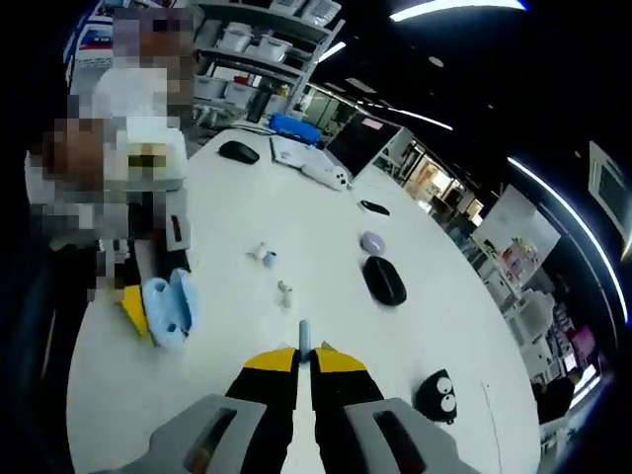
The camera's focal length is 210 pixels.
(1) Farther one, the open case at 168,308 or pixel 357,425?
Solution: The open case at 168,308.
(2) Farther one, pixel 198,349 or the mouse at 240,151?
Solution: The mouse at 240,151.
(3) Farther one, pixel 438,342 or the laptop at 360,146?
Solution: The laptop at 360,146.
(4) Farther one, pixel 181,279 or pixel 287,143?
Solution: Pixel 287,143.
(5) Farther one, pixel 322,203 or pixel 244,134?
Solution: Pixel 244,134.
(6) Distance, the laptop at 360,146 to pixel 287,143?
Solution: 10 inches.
